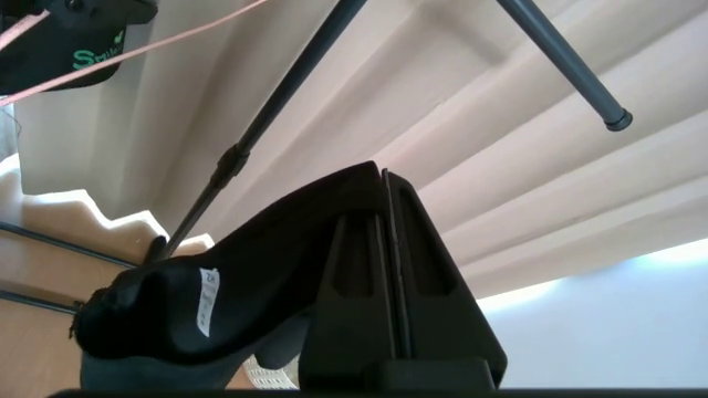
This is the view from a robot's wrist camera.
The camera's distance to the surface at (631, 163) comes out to 75 cm.
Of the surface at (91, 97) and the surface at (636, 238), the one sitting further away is the surface at (636, 238).
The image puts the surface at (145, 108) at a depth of 77 cm.
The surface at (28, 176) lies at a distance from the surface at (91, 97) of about 41 cm.
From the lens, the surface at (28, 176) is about 95 cm away.
